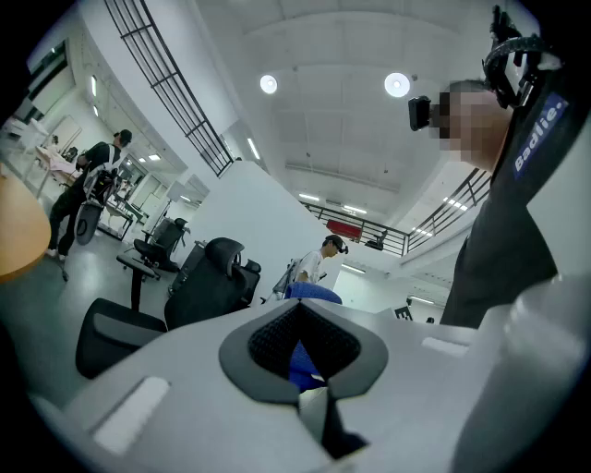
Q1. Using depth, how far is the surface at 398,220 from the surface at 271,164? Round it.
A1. 6.3 metres

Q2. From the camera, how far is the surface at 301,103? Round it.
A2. 3.9 metres

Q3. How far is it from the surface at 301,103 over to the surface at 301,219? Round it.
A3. 4.4 metres

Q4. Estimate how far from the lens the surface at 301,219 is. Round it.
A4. 2.8 metres

